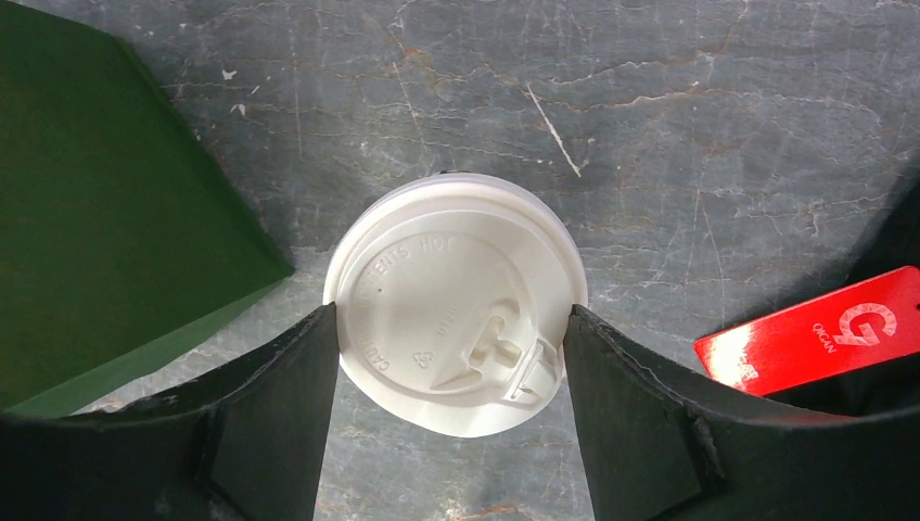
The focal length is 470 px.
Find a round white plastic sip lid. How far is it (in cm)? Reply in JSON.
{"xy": [455, 279], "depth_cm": 14.2}
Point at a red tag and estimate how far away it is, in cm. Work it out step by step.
Pixel: (851, 330)
Opposite edges: (805, 302), (829, 375)
Size in the image = sqrt((829 - 805)^2 + (375 - 302)^2) = 77 px
Physical size ≈ 4.8 cm
Distance = focal length * physical size / size in the image = 470 * 4.8 / 77 = 29.3 cm
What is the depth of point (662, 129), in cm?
29.3
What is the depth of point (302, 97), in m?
0.325
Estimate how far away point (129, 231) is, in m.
0.232
